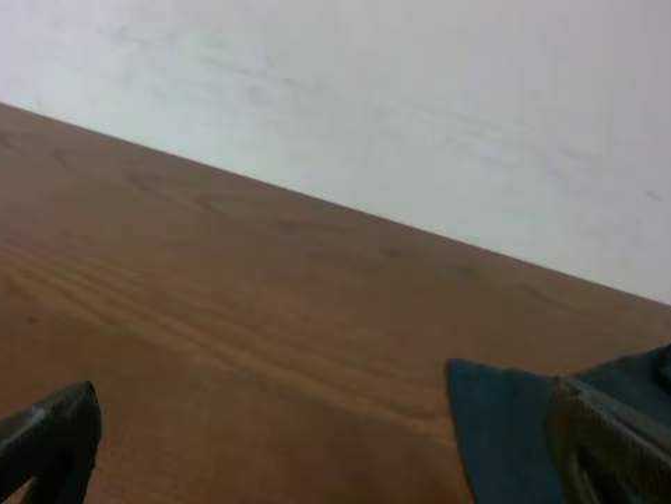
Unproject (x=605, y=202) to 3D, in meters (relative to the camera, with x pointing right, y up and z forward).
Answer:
(0.331, 0.061, 0.564)

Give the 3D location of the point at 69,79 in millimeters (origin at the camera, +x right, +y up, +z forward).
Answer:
(-382, 248, 630)

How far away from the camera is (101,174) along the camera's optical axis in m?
0.535

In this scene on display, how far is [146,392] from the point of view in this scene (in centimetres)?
28.9

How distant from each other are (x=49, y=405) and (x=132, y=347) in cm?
26.0

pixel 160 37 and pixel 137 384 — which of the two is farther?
pixel 160 37

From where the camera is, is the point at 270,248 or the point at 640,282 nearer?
the point at 270,248

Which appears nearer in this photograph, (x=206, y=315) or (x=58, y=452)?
(x=58, y=452)

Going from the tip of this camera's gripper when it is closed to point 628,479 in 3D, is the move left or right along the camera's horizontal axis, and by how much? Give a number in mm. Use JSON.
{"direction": "right", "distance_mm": 51}

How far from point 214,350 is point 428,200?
0.372 m

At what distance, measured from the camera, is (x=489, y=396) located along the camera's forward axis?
1.168 feet

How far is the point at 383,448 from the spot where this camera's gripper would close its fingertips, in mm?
229

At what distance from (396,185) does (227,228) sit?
236mm

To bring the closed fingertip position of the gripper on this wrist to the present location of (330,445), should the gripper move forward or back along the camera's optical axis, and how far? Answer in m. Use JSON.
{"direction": "forward", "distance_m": 0.197}

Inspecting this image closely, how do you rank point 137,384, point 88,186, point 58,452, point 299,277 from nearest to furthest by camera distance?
point 58,452, point 137,384, point 299,277, point 88,186

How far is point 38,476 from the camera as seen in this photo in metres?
0.079

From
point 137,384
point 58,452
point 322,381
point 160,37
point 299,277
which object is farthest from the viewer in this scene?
point 160,37

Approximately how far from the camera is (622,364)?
36.5cm

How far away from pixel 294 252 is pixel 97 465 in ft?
0.935

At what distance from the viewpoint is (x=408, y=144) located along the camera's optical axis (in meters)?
0.580

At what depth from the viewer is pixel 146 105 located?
2.051ft

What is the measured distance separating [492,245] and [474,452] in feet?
1.176

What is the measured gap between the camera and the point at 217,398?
0.300 metres

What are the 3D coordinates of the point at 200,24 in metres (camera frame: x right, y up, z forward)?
(-0.171, 0.288, 0.564)

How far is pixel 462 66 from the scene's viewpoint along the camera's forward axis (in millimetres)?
529

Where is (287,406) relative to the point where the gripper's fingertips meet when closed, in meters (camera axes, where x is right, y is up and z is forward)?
(-0.029, -0.071, 0.214)

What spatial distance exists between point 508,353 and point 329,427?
20.6 cm
